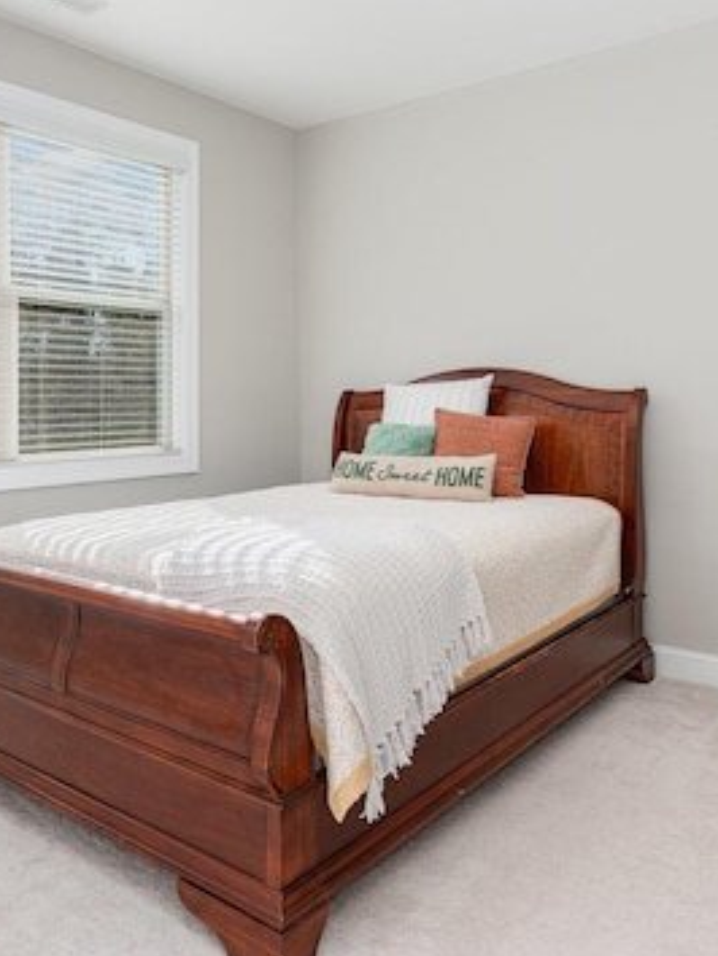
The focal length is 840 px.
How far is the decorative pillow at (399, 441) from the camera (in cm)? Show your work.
Opposite edges: (364, 439), (435, 443)
Actual size ≈ 28.9 cm
Apparent size = √((435 - 364)² + (443 - 439)²) = 71 px
Depth = focal length × actual size / apparent size = 840 × 28.9 / 71 = 341.9 cm
